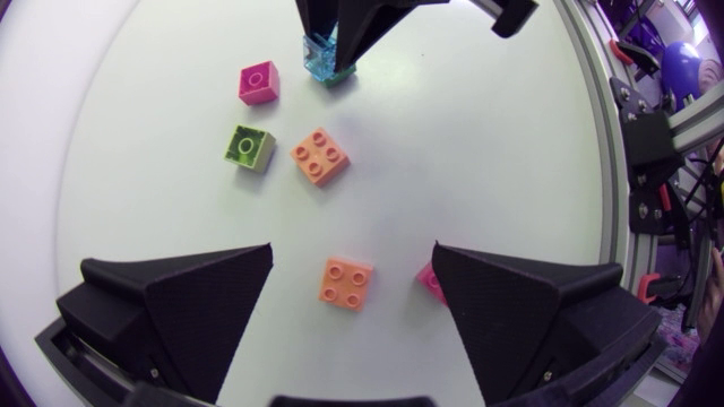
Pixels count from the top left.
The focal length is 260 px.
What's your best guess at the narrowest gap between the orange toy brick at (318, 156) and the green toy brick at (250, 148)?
0.9 inches.

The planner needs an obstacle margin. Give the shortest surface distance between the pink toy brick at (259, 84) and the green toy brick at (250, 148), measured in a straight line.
1.0 inches.

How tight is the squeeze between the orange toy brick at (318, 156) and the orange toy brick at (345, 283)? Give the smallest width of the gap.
1.9 inches.

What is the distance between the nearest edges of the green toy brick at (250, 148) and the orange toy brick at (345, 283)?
3.4 inches.

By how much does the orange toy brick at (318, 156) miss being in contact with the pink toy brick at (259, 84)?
2.2 inches.

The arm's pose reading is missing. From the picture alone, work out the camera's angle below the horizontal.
82°.

